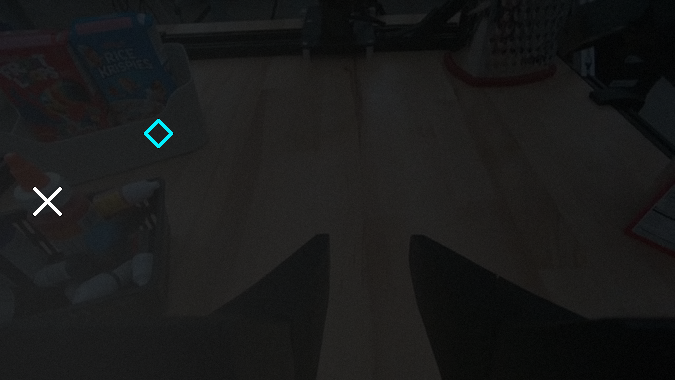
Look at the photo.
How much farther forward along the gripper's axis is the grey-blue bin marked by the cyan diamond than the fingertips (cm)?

26.6 centimetres or so.

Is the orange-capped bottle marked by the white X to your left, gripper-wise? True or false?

True

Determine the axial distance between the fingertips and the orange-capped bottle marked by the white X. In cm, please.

It's 11.0 centimetres.

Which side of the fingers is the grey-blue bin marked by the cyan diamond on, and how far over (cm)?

Close to 20.6 centimetres to the left.

